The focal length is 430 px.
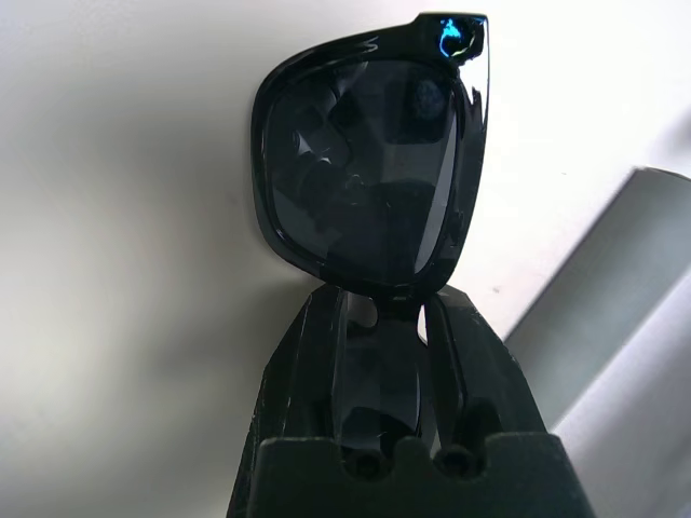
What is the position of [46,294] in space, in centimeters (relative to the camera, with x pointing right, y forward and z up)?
(-7.4, 10.7, -1.0)

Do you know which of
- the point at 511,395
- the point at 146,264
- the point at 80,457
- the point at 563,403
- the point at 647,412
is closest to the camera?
the point at 511,395

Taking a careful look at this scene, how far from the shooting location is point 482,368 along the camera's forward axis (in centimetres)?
8.2

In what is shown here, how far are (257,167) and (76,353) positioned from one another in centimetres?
7.2

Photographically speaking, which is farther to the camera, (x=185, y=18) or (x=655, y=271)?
(x=655, y=271)

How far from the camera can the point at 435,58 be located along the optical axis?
0.088 meters

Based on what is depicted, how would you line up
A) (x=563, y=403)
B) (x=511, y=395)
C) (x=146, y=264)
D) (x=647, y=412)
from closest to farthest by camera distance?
(x=511, y=395) → (x=146, y=264) → (x=563, y=403) → (x=647, y=412)

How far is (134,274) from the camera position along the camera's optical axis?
11.2 centimetres

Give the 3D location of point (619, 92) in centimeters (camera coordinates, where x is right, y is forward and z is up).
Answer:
(9.0, 13.6, 5.3)

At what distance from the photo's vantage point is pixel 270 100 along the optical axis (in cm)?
9.8

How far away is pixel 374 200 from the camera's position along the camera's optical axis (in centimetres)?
10.1

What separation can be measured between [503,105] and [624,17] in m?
0.044

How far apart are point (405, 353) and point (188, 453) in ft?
0.285

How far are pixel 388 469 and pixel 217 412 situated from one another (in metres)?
0.096

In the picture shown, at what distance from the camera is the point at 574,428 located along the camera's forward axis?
21.1 centimetres

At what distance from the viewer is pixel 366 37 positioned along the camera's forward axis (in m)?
0.089

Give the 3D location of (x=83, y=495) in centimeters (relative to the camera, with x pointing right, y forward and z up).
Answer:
(-8.4, 13.9, -7.9)

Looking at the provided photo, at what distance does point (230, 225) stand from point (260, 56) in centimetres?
4.2

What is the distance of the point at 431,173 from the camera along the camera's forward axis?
0.097 metres

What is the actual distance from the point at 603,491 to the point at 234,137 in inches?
8.57

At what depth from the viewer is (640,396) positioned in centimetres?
19.4

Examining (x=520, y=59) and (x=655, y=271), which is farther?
(x=655, y=271)

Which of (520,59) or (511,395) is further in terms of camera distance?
(520,59)
